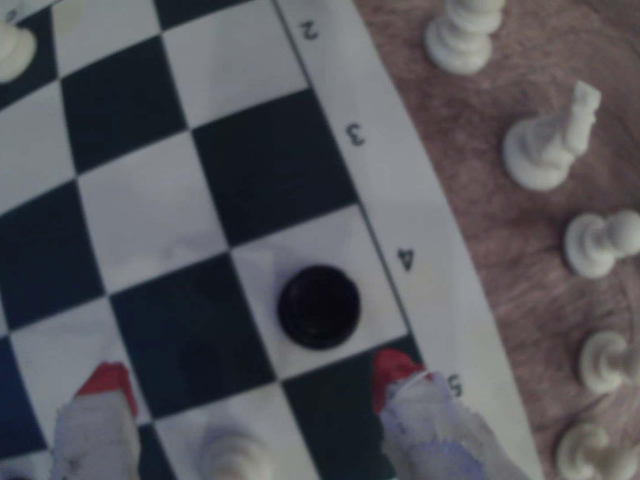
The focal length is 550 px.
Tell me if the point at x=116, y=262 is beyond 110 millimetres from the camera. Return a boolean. True
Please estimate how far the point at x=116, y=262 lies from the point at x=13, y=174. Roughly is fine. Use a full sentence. From the point at x=116, y=262 to the point at x=13, y=174 it is 49 millimetres.
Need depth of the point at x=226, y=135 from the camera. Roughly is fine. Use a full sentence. The camera is separated from the point at x=226, y=135 by 150 millimetres.
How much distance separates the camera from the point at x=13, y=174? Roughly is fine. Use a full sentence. The camera sees the point at x=13, y=174 at a depth of 147 millimetres.
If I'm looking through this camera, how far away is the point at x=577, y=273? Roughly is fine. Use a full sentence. The point at x=577, y=273 has a depth from the camera of 147 millimetres.
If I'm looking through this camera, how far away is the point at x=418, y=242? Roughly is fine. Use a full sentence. The distance from the camera to the point at x=418, y=242 comes out to 146 millimetres.
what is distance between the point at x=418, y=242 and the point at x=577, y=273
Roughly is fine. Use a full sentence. From the point at x=418, y=242 to the point at x=577, y=273 it is 51 millimetres.
